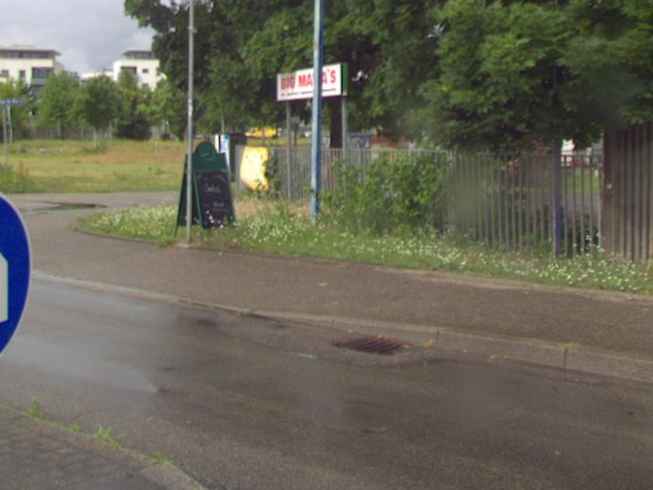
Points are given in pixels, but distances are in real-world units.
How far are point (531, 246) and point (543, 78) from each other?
4.07m

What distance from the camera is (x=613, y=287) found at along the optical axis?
350 inches

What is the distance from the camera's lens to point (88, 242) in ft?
43.2

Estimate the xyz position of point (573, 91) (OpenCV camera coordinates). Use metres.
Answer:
(2.45, -1.51, 9.88)

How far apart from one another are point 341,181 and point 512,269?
681cm

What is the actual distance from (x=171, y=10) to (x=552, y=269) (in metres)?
12.7

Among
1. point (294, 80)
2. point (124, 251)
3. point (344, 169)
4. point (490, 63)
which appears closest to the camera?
point (490, 63)

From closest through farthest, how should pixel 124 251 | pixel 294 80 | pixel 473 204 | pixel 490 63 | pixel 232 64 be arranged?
pixel 490 63 → pixel 124 251 → pixel 473 204 → pixel 294 80 → pixel 232 64

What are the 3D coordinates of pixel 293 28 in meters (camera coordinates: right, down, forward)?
(-0.58, -3.68, 16.59)

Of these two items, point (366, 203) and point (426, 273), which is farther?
point (366, 203)

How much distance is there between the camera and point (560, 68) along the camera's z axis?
1035 cm

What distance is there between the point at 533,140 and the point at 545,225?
1.09 m

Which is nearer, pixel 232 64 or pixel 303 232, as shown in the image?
pixel 303 232

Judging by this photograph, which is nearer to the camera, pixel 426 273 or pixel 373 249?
pixel 426 273

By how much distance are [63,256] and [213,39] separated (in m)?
8.63

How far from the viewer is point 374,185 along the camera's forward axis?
14.8m

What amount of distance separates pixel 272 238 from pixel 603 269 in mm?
4187

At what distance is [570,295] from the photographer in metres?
8.85

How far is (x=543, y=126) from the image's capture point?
10.2m

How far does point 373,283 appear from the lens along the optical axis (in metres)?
9.61

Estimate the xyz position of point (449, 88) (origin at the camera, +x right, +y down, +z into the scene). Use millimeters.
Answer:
(1377, -1717, 10921)

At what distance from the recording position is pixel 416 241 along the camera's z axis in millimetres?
12548

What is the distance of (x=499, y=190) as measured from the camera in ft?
39.3
